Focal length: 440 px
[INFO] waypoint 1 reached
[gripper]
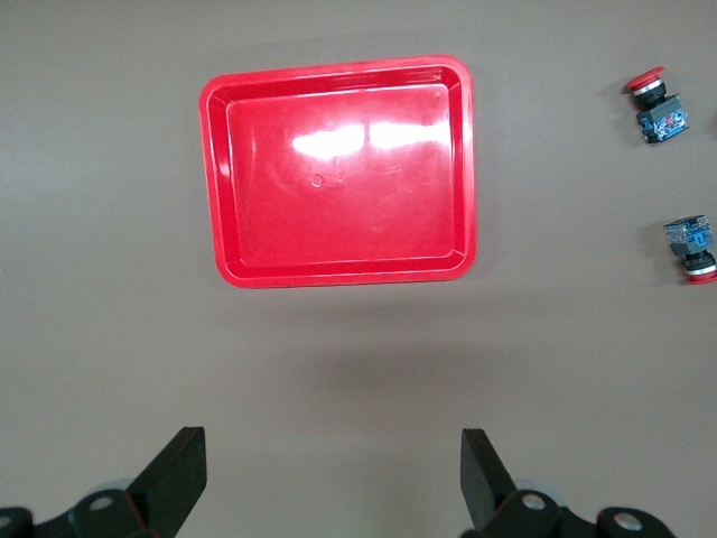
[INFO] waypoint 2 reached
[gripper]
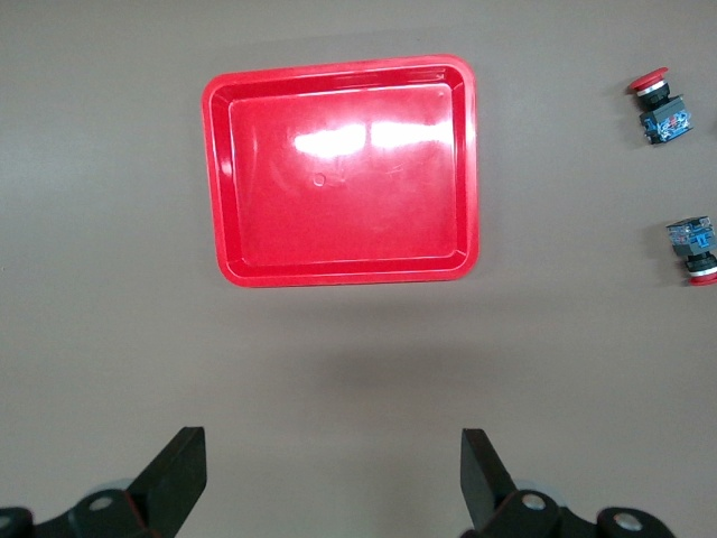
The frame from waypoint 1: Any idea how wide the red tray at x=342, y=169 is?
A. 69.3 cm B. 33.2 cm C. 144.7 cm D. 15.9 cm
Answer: B.
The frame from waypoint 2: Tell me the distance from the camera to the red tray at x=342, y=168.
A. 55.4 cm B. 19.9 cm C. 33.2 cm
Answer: A.
